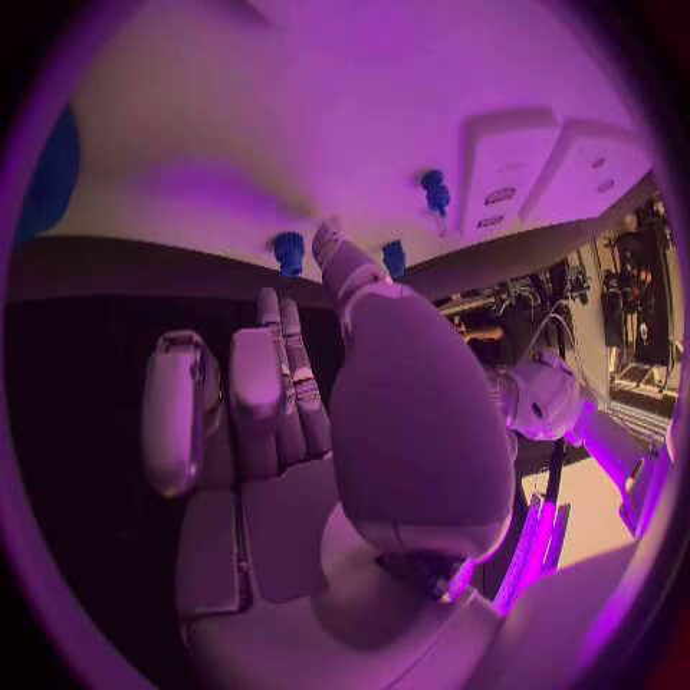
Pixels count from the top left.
[request] What's the depth of the surface at column 316, row 207 in this frame in mm? Answer in JSON.
[reply] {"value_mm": 105}
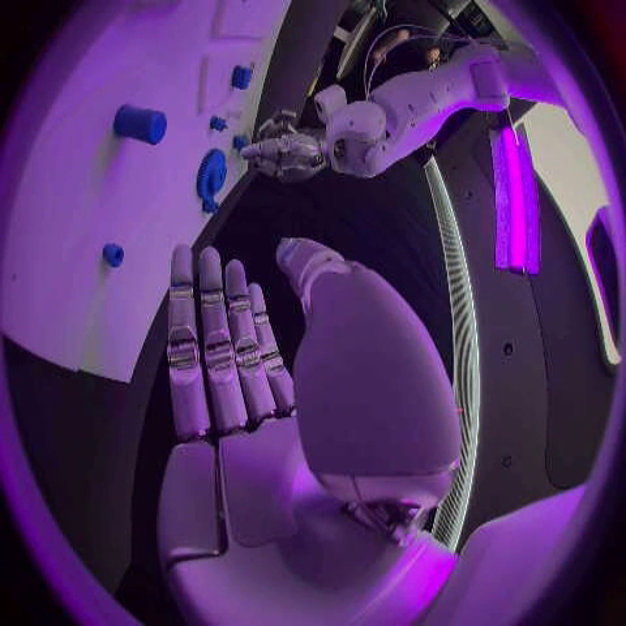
[request] What's the depth of the surface at column 193, row 172 in this frame in mm? Answer in JSON.
[reply] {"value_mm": 165}
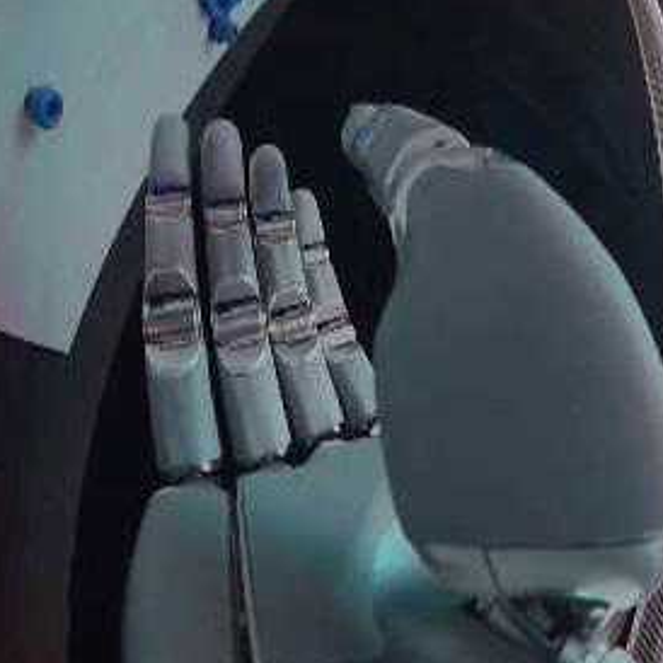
[request] What's the depth of the surface at column 165, row 15 in this frame in mm? Answer in JSON.
[reply] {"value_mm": 161}
